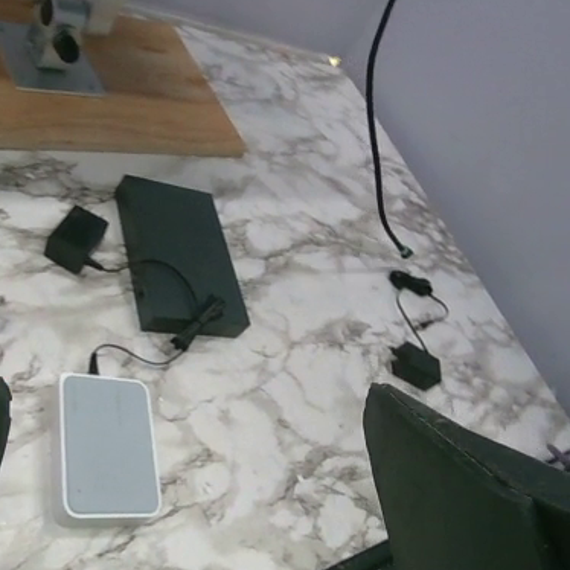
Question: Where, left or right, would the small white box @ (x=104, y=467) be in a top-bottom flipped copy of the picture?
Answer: left

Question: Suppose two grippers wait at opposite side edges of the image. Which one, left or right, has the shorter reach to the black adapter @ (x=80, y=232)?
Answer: left

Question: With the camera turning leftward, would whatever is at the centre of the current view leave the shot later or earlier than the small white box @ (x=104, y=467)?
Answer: earlier

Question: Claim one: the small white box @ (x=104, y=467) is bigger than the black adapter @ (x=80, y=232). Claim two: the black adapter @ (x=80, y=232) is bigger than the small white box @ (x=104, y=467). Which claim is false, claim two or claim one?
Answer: claim two

